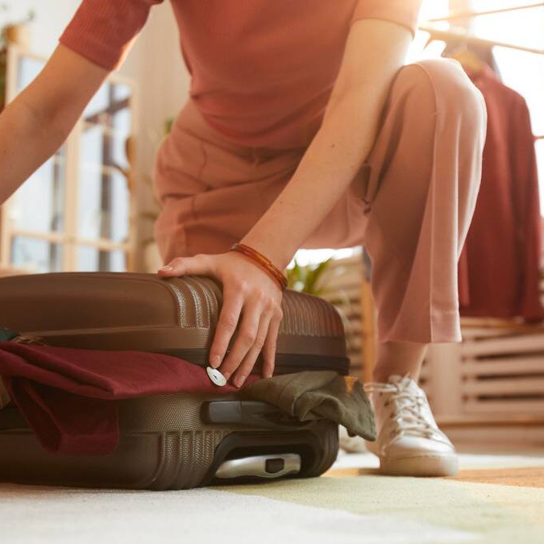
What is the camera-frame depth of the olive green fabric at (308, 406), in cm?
89.7
